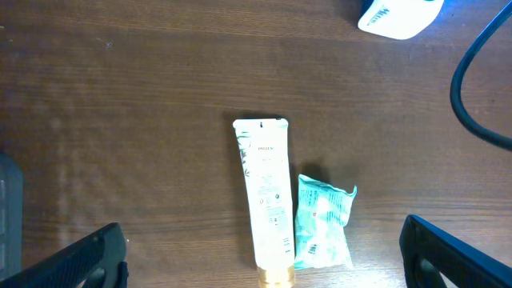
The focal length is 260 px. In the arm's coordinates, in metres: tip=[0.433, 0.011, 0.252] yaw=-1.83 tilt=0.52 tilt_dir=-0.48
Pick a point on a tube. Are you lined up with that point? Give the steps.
Tube: at (262, 133)
Where the gripper would land: (231, 178)
Gap right in the picture ~ 0.037 m
Gap up in the picture ~ 0.062 m
Picture right, in the arm's axes = (cos(yaw), sin(yaw)) = (cos(-1.83), sin(-1.83)) = (-0.256, -0.967)
Picture up, in the arm's axes = (-sin(yaw), cos(yaw)) = (0.967, -0.256)
Move = gap right * picture right + gap up * picture up = 0.037 * (-0.256, -0.967) + 0.062 * (0.967, -0.256) = (0.050, -0.052) m
New position = tip + move = (0.433, 0.011) + (0.050, -0.052) = (0.483, -0.041) m
Distance to move = sqrt(0.050**2 + (-0.052)**2) = 0.072 m
Lined up (within 0.02 m)? 0.072 >= 0.02, so no
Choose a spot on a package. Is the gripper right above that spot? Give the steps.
Package: at (322, 216)
Where the gripper would land: (231, 178)
Gap right in the picture ~ 0.115 m
Gap up in the picture ~ -0.044 m
Picture right, in the arm's axes = (cos(yaw), sin(yaw)) = (cos(-1.83), sin(-1.83)) = (-0.256, -0.967)
Picture up, in the arm's axes = (-sin(yaw), cos(yaw)) = (0.967, -0.256)
Move = gap right * picture right + gap up * picture up = 0.115 * (-0.256, -0.967) + (-0.044) * (0.967, -0.256) = (-0.072, -0.100) m
New position = tip + move = (0.433, 0.011) + (-0.072, -0.100) = (0.361, -0.089) m
Distance to move = sqrt((-0.072)**2 + (-0.100)**2) = 0.123 m
Lined up (within 0.02 m)? 0.123 >= 0.02, so no
